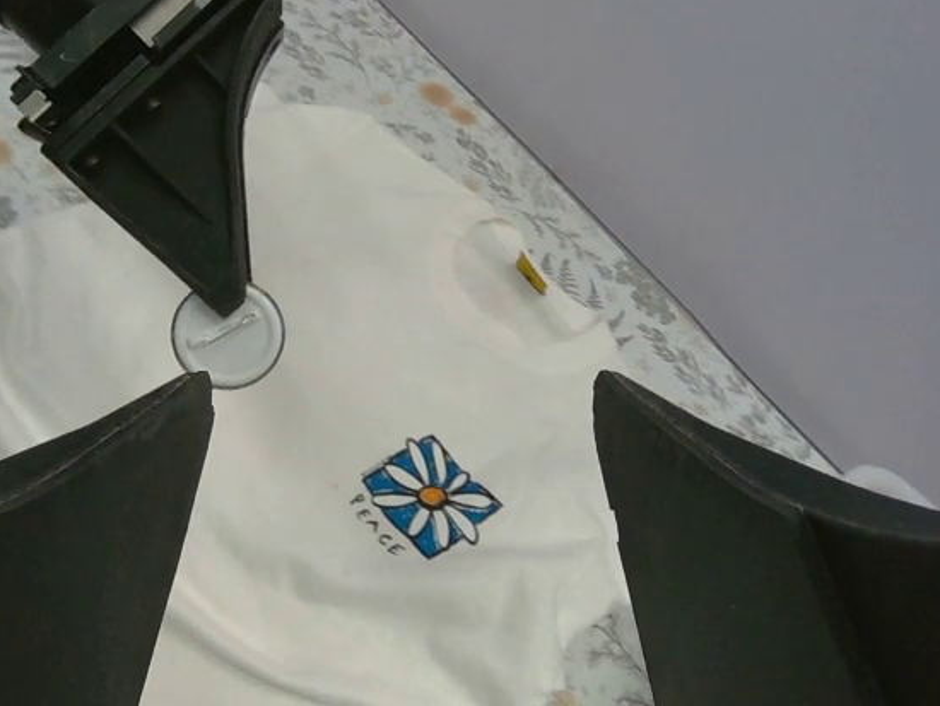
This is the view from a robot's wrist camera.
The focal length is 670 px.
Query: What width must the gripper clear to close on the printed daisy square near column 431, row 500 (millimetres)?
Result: 83 mm
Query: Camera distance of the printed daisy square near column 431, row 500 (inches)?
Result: 18.5 in
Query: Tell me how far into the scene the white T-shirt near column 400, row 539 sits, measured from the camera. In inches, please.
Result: 17.6 in
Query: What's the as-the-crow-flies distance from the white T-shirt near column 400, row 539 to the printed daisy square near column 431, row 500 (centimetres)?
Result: 3.8 cm
